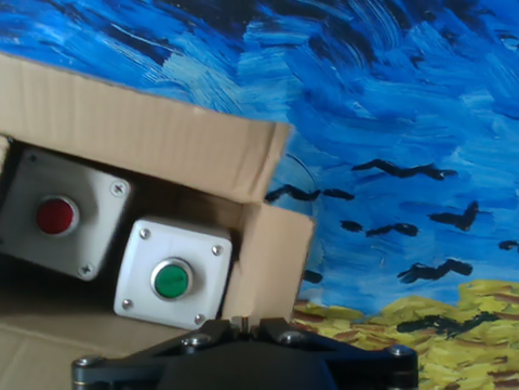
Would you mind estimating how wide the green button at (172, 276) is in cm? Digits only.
2.3
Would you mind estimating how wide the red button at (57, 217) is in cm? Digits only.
2.6
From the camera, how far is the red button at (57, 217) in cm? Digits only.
32.3
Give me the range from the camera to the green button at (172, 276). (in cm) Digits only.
33.6
